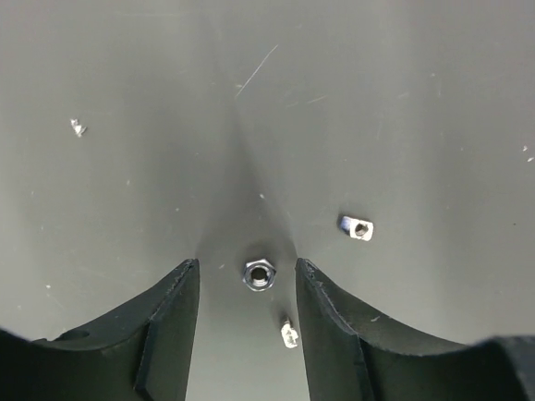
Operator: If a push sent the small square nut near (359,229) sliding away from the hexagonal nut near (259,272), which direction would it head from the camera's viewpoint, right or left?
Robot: Right
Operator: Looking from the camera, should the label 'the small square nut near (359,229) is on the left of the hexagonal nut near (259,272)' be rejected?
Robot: Yes
